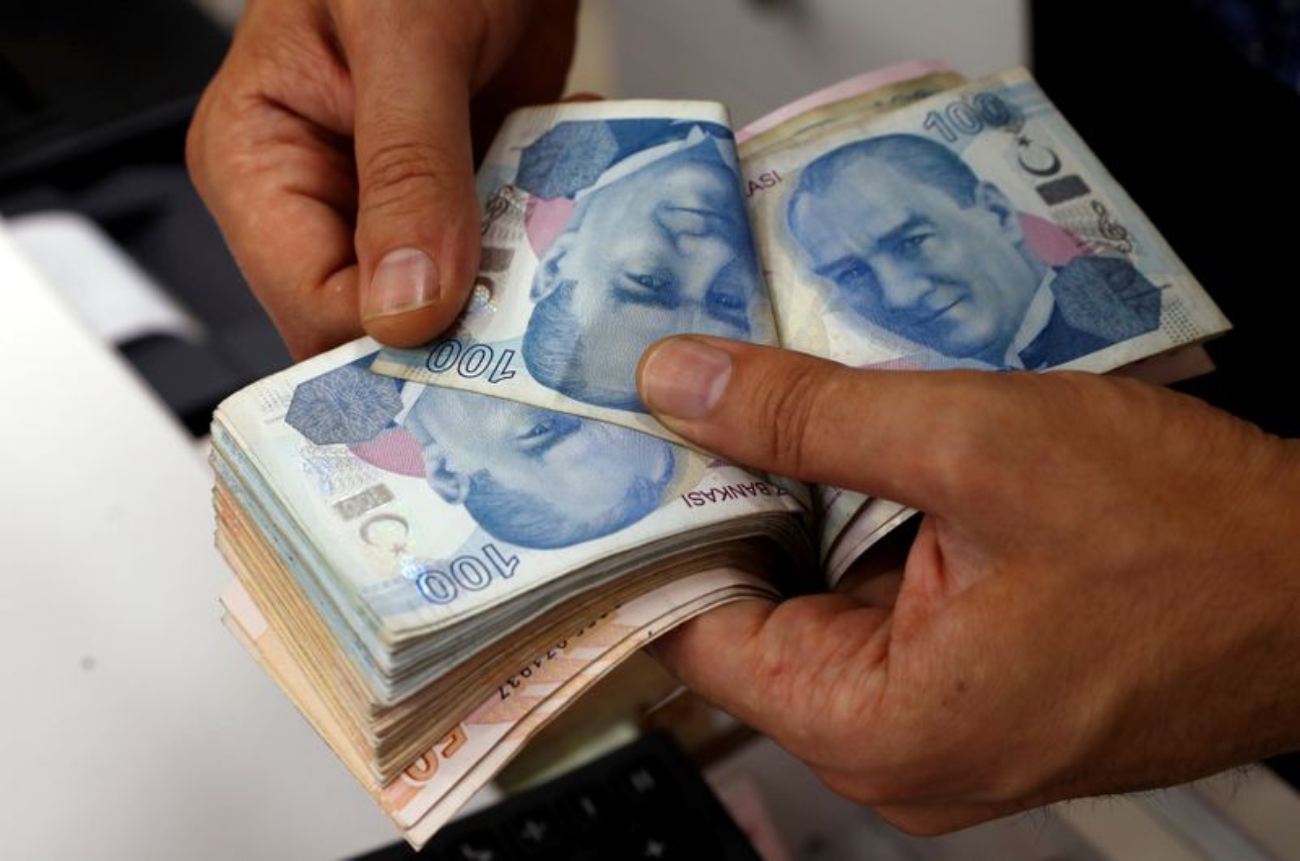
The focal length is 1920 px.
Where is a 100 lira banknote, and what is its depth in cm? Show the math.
Location: (598, 257)
Edges: (472, 390), (725, 111)
Size in the image = √((725 − 472)² + (390 − 111)²) = 377 px
True size ≈ 7.8 cm
Distance = focal length × true size ÷ size in the image = 1920 × 7.8 ÷ 377 = 39.7 cm
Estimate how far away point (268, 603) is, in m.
0.375
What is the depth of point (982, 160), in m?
0.420
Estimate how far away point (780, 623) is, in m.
0.354
